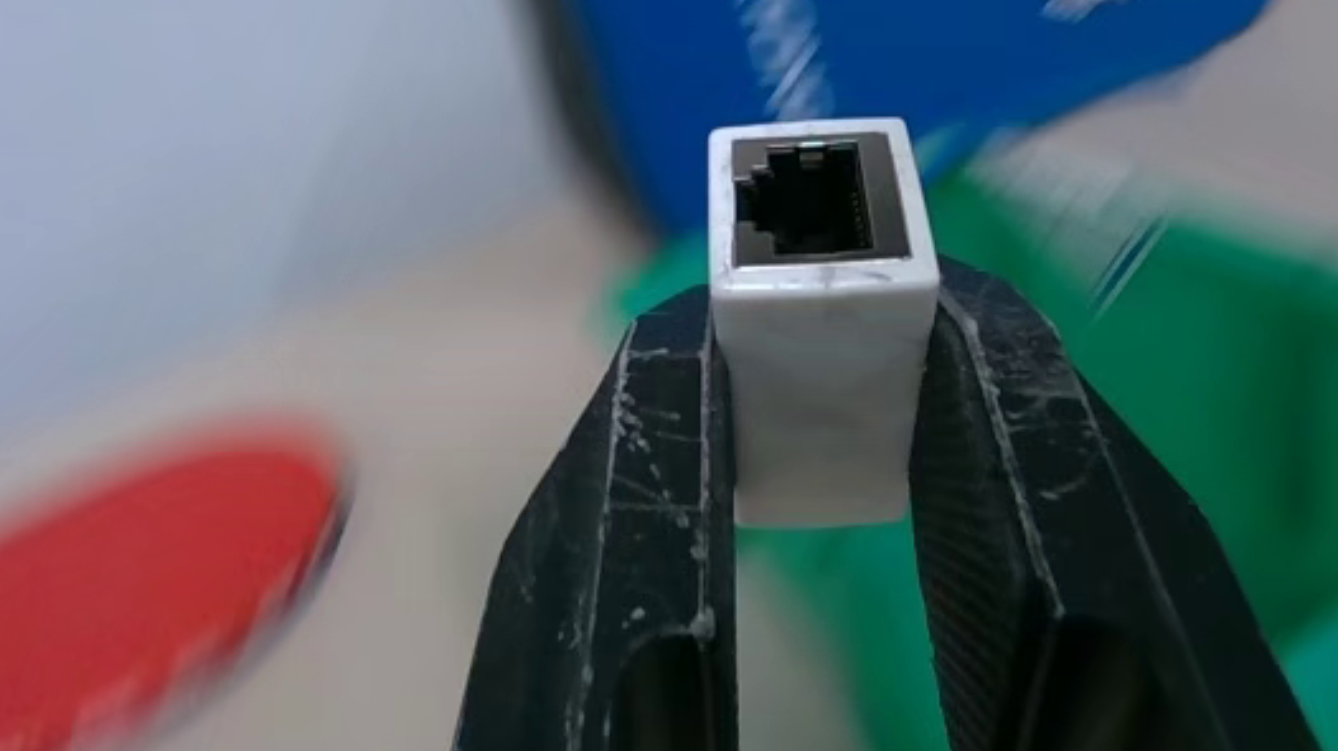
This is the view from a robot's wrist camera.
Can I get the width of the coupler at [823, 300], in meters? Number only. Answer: 0.017
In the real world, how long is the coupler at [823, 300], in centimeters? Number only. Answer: 3.9
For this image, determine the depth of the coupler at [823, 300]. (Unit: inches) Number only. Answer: 3.1
